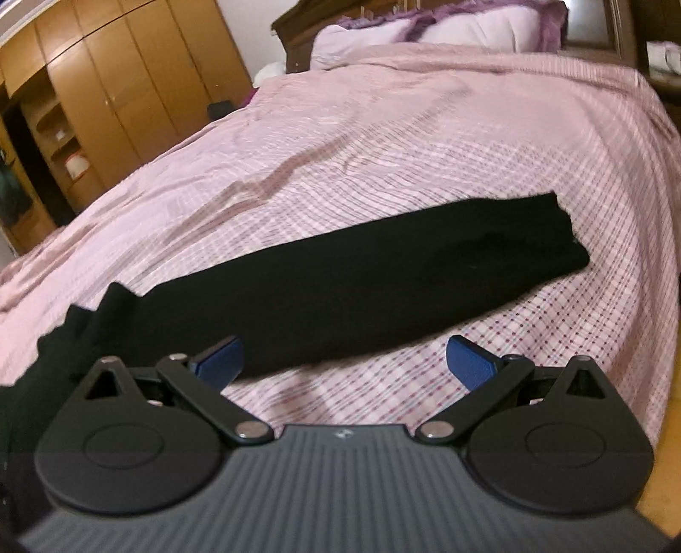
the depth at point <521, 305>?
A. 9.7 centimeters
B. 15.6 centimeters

B

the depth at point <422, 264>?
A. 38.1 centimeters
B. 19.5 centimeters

B

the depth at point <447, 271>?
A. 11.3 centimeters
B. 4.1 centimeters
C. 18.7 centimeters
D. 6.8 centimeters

C

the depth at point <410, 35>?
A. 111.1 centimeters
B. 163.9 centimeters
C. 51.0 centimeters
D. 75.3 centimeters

D

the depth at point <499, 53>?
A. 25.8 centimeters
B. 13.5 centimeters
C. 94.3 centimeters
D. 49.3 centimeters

D

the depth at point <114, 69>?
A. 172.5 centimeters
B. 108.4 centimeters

A

